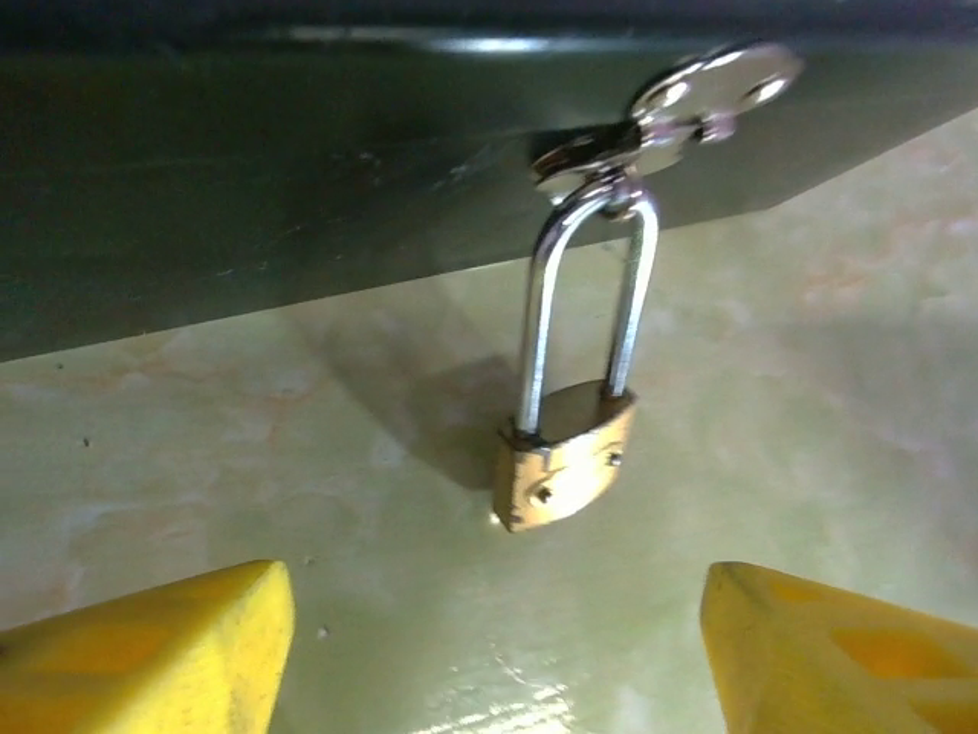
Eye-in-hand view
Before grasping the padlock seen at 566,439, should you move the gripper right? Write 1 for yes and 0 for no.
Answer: 1
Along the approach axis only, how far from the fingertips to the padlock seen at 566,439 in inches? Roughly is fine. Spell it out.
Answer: one inch
